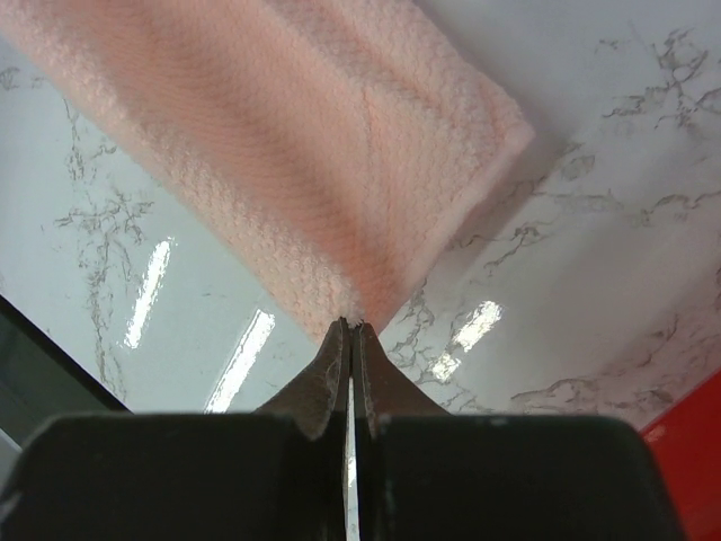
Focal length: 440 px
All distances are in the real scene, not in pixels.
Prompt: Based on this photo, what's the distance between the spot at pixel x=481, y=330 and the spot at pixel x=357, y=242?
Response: ~6.8 cm.

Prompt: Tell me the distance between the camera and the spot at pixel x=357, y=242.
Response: ~16.5 cm.

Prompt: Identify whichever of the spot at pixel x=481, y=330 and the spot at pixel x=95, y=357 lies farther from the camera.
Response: The spot at pixel x=95, y=357.

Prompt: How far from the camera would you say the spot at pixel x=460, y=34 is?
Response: ~15.7 cm.

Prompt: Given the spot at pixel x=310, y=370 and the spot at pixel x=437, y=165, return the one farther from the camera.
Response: The spot at pixel x=437, y=165.

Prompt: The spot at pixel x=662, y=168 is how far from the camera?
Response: ~14.6 cm.

